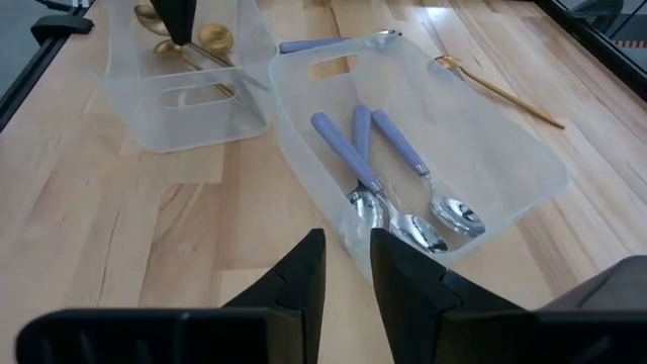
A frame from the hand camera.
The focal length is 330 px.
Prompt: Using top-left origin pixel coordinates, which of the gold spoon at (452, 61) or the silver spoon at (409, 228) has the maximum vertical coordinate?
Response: The silver spoon.

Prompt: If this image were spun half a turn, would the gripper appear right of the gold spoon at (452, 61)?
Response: Yes.

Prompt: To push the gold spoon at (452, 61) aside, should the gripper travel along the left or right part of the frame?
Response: Right.

